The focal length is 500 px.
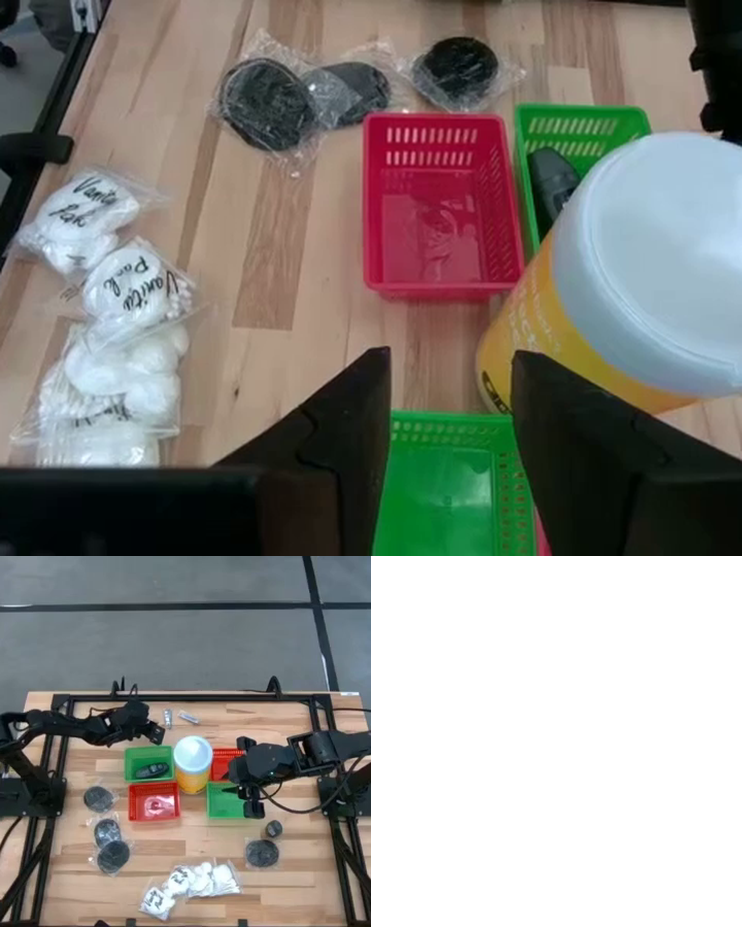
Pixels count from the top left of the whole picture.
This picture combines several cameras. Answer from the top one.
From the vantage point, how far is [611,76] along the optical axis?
0.50 metres

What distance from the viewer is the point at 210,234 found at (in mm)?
421

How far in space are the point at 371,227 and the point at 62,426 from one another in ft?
0.80

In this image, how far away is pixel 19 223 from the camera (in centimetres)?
42.5

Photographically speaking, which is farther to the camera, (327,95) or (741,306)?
(327,95)

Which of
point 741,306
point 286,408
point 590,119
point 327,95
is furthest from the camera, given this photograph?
point 327,95

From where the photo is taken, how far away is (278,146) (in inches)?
17.83

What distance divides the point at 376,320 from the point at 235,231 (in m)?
0.14

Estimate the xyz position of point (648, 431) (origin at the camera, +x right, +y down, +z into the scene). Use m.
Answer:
(0.038, 0.021, 0.065)

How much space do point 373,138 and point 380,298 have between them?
134 millimetres

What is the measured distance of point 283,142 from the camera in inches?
17.84

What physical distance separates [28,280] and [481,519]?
1.256ft

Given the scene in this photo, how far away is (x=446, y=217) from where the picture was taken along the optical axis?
1.408 feet

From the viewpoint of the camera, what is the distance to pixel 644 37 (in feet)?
1.71

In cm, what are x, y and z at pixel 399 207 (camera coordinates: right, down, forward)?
(2.5, -6.1, 43.3)

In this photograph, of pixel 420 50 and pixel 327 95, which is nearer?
pixel 327 95

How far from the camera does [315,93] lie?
0.46m
